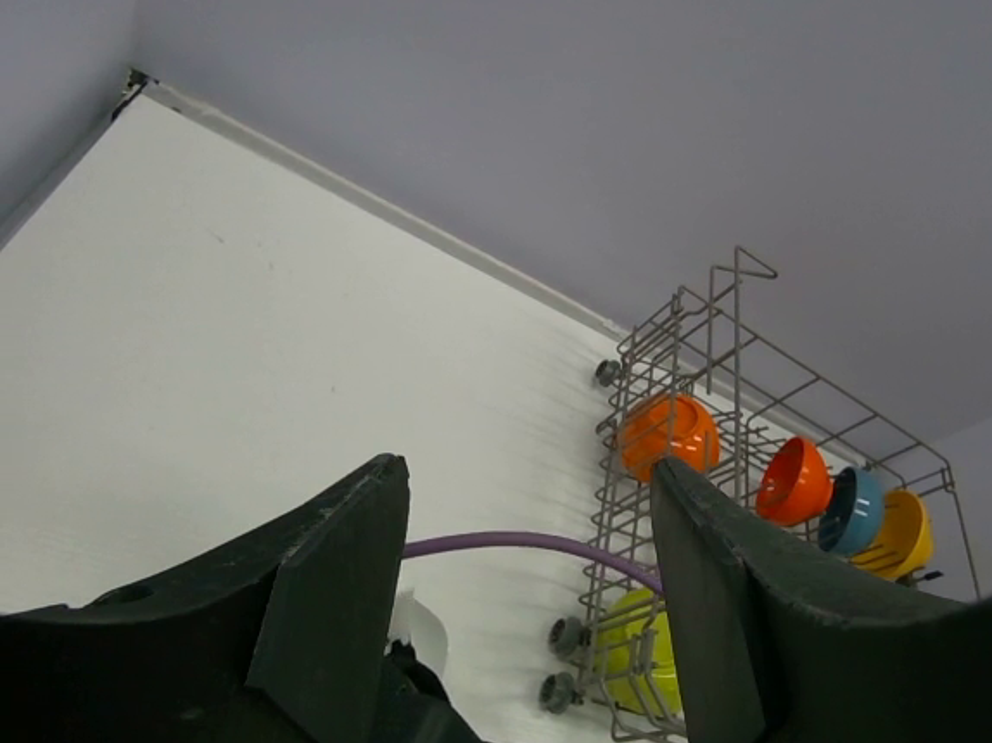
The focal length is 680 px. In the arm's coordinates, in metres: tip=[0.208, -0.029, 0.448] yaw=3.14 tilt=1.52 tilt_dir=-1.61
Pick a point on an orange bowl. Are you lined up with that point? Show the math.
Orange bowl: at (797, 488)
Where the gripper would land if lowered straight down: (206, 738)
Offset right in the image ~ 0.349 m
Offset up in the image ~ 0.173 m
Image right, in the arm's axes = (cos(yaw), sin(yaw)) = (cos(3.14), sin(3.14)) = (-1.000, 0.002)
Image up, in the arm's axes = (-sin(yaw), cos(yaw)) = (-0.002, -1.000)
Move = offset right * image right + offset up * image up = 0.349 * (-1.000, 0.002) + 0.173 * (-0.002, -1.000) = (-0.349, -0.172) m
Goal = tip + move = (0.208, -0.029) + (-0.349, -0.172) = (-0.141, -0.201) m
Length of the move = sqrt((-0.349)**2 + (-0.172)**2) = 0.389 m
Lined up (within 0.02 m)? 0.389 >= 0.02, so no
